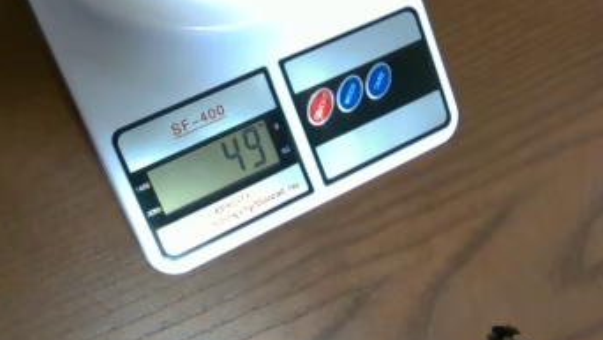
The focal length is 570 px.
Looking at the point at (x=552, y=252) and the point at (x=25, y=55), the one further back is the point at (x=552, y=252).
From the viewpoint of this photo, the point at (x=348, y=22) is 24 centimetres away.
Looking through the camera, the point at (x=119, y=30) is about 21 centimetres away.
In camera coordinates, the point at (x=383, y=22) has a depth of 25 centimetres.
The photo places the point at (x=593, y=175) at a depth of 31 centimetres.
The point at (x=34, y=189) lies at roughly 22 centimetres from the camera.
